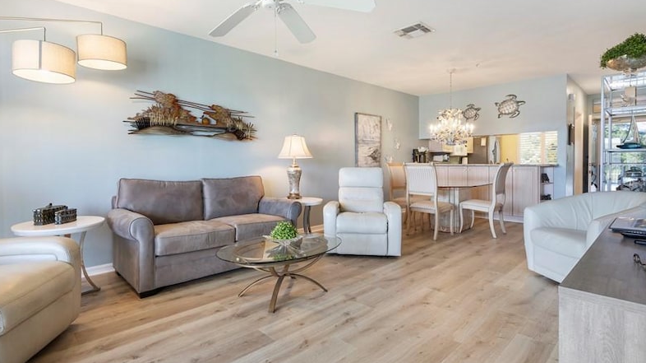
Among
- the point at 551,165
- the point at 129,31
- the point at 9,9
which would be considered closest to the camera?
the point at 9,9

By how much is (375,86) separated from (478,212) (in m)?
3.26

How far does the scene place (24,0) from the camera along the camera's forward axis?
2.41 meters

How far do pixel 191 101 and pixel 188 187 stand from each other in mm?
1057

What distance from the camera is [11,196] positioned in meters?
2.47

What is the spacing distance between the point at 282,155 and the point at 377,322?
2392 millimetres

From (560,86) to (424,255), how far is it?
14.2ft

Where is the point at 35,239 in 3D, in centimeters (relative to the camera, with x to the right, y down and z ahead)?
(-184, 37, 185)

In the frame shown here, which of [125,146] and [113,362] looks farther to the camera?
[125,146]

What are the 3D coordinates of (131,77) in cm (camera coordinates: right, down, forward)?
(-206, -111, 307)

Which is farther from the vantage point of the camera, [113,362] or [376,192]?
[376,192]

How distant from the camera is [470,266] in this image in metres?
3.45

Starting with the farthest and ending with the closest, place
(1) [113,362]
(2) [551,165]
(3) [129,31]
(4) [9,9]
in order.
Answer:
(2) [551,165] > (3) [129,31] > (4) [9,9] > (1) [113,362]

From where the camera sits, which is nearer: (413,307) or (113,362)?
(113,362)

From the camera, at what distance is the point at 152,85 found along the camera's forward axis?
10.6 feet

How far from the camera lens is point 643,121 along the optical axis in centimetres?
346

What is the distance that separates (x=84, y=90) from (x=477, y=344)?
3809 millimetres

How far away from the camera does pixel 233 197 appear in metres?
3.56

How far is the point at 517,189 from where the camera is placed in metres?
6.06

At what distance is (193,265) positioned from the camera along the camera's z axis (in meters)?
2.72

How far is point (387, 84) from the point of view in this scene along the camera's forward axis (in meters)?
6.22

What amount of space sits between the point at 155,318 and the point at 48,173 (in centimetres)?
177

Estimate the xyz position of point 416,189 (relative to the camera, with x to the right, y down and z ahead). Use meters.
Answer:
(1.32, 0.10, 4.77)
